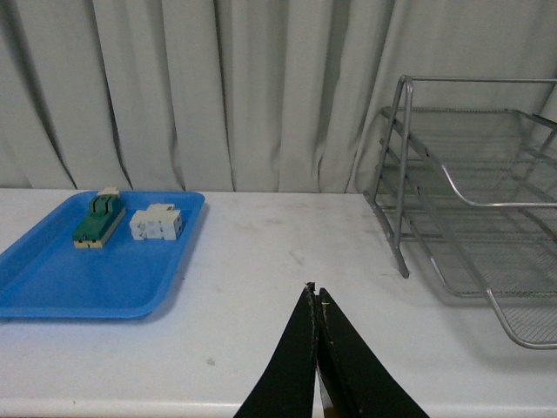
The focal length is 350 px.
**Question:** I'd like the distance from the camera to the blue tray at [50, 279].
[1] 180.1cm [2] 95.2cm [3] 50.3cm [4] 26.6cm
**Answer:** [3] 50.3cm

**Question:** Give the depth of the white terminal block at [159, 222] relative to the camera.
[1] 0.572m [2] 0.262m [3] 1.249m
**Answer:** [1] 0.572m

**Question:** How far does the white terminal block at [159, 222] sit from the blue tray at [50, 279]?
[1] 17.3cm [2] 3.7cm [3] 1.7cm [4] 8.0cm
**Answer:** [1] 17.3cm

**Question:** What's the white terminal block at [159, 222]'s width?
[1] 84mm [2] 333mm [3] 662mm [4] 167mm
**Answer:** [1] 84mm

